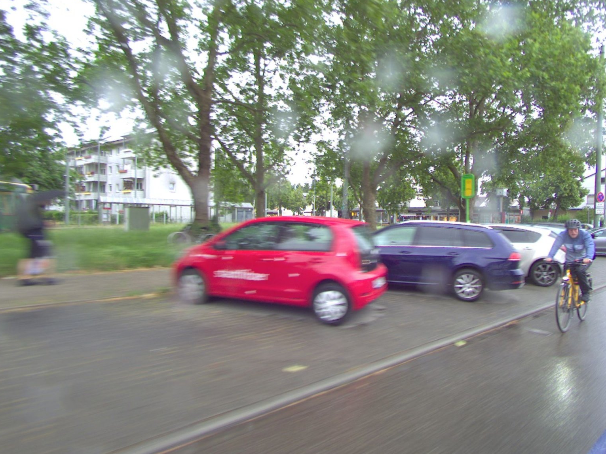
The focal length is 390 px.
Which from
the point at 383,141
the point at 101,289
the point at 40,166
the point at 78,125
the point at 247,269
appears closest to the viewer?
the point at 247,269

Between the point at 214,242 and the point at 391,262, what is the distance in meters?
3.60

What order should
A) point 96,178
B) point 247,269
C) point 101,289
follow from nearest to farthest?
point 247,269, point 101,289, point 96,178

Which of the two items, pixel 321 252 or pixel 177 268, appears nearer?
pixel 321 252

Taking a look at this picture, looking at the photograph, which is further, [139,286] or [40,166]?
[40,166]

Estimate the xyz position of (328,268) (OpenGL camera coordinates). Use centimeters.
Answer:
(36, -56, -548)

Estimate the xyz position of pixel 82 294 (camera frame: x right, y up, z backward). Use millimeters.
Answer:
(-3656, -1074, -6648)

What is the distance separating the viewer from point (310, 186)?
2632 centimetres

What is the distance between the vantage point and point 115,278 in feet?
26.7

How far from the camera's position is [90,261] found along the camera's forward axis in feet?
29.6

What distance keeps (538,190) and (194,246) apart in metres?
59.1

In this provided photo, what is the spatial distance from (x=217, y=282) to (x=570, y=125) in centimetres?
2412

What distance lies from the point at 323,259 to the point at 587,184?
6945cm

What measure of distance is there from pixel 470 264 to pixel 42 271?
8.05 metres

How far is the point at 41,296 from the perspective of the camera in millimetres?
6369

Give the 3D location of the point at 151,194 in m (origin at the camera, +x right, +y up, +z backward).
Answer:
(-20.36, 4.22, -53.35)

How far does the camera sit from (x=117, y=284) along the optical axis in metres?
7.56

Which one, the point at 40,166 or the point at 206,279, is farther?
the point at 40,166

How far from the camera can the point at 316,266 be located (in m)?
5.56

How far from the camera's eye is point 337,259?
216 inches

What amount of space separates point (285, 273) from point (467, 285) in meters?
3.89

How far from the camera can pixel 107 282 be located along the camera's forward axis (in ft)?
25.0

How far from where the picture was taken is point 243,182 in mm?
22963
